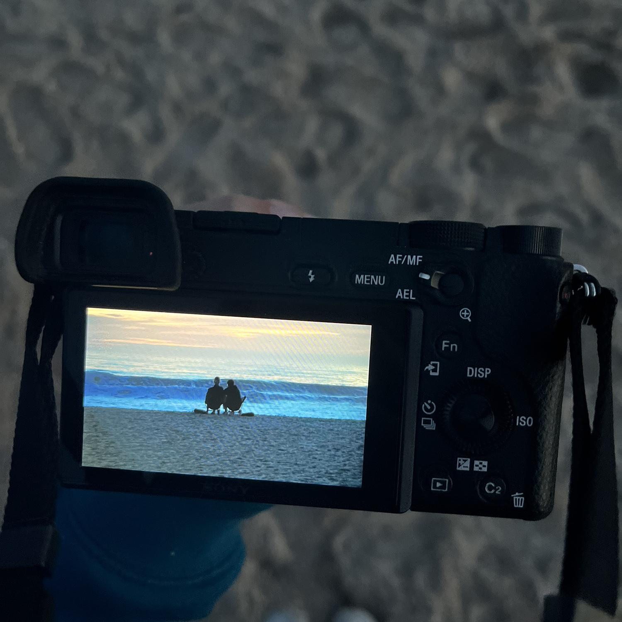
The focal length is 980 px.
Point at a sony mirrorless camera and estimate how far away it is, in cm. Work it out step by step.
Location: (303, 353)
Edges: (19, 271), (560, 394)
Size in pixels = sqrt((560 - 19)**2 + (394 - 271)**2) = 555 px
Physical size ~ 12.6 cm
Distance from the camera = focal length * physical size / size in pixels = 980 * 12.6 / 555 = 22.2 cm
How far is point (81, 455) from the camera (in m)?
0.224
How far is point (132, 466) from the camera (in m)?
0.225
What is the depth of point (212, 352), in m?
0.221
